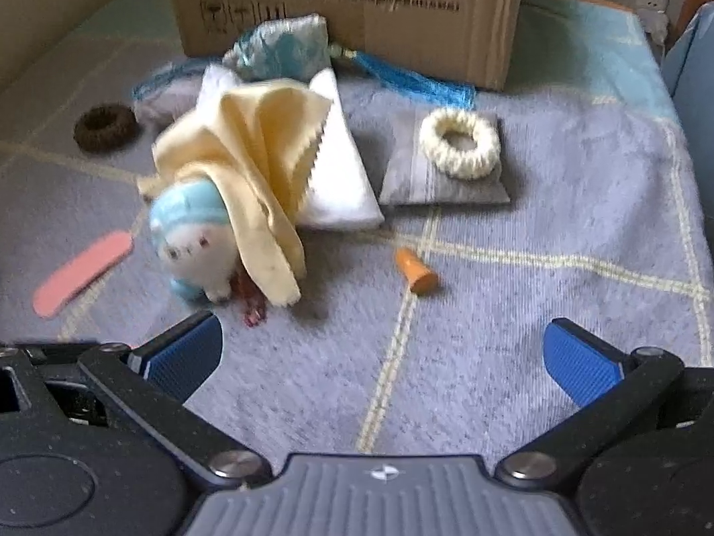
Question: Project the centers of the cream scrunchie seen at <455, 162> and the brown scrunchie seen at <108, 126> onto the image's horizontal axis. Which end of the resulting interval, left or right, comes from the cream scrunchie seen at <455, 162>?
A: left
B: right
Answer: B

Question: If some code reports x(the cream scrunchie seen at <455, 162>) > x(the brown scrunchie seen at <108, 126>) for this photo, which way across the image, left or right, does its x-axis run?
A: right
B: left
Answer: A

